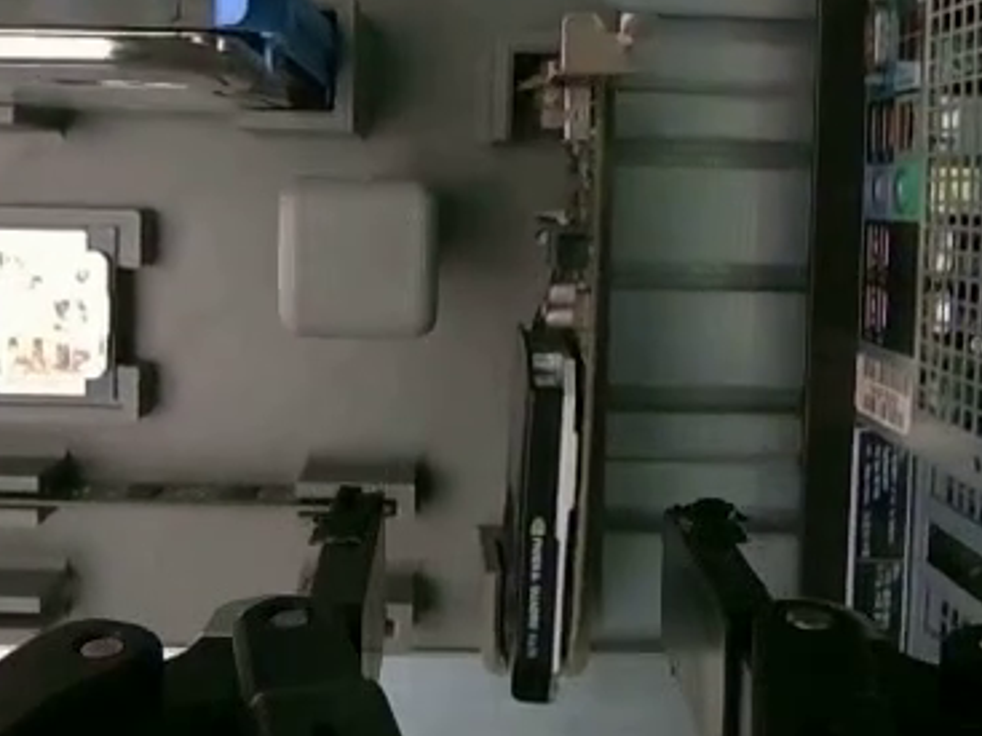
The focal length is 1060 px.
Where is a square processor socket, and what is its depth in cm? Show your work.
Location: (44, 271)
Edges: (50, 210), (50, 413)
Span in the image = 413 − 210 = 203 px
Physical span ≈ 6.2 cm
Depth = focal length × physical span ÷ span in the image = 1060 × 6.2 ÷ 203 = 32.4 cm
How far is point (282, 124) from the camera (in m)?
0.292
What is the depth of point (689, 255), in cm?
33.8
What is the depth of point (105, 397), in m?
0.318
